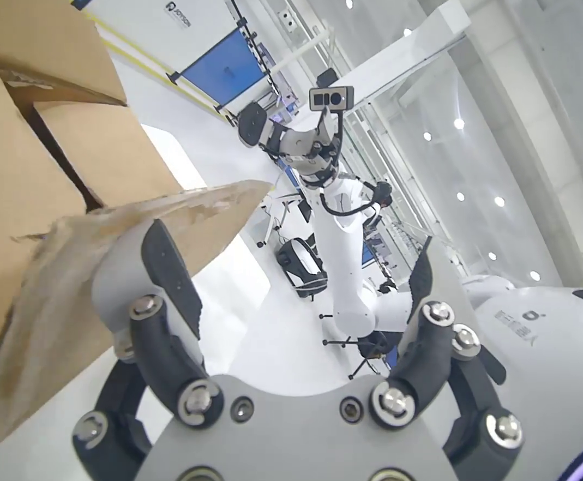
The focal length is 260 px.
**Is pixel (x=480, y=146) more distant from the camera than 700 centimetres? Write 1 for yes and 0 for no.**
0

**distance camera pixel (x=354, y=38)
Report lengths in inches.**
208.2

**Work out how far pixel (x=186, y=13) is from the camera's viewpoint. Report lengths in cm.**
225.0

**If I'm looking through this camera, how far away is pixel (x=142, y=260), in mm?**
82

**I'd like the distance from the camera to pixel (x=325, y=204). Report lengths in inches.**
17.9

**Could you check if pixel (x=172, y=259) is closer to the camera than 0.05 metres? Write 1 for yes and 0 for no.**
0

